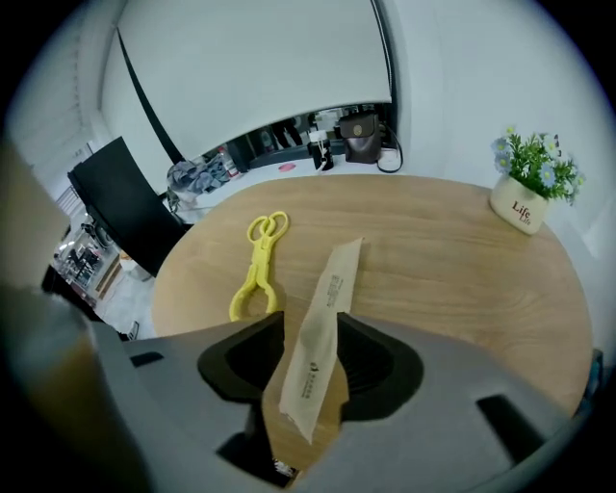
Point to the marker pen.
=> I don't see a marker pen.
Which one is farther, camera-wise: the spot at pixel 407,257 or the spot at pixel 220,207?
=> Farther: the spot at pixel 220,207
